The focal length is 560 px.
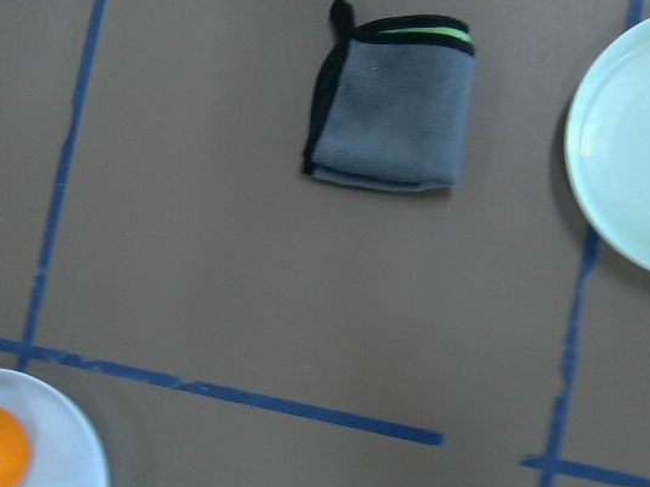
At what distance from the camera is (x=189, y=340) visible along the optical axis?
0.417 metres

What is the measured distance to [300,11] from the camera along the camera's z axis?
0.431 m

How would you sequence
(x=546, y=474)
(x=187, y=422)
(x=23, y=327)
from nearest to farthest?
(x=546, y=474) → (x=187, y=422) → (x=23, y=327)

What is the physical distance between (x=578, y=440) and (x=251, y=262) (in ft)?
0.853

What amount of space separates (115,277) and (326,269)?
163mm

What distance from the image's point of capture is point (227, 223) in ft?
1.385

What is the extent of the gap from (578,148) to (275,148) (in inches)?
8.51

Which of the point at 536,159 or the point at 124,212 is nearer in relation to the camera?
the point at 536,159

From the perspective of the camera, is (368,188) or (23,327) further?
(23,327)

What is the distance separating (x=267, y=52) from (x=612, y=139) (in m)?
0.258

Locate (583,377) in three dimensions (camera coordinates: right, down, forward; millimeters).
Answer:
(176, 92, 373)

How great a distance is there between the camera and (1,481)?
0.387m

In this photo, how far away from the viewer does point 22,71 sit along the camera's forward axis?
0.461 metres

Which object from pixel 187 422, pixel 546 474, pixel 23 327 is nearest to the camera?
pixel 546 474

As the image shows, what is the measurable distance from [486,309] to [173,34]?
31.8 centimetres

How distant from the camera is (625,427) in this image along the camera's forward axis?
36.5 centimetres

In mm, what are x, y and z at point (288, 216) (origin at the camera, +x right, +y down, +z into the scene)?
(-27, -20, 416)

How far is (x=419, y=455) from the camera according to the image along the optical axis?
0.384m

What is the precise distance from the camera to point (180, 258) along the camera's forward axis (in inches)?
16.73

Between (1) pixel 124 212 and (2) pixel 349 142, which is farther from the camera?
(1) pixel 124 212

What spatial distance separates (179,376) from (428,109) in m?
0.265

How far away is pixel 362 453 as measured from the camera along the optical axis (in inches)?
15.36

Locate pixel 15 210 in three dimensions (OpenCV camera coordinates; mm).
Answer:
(-245, -26, 449)
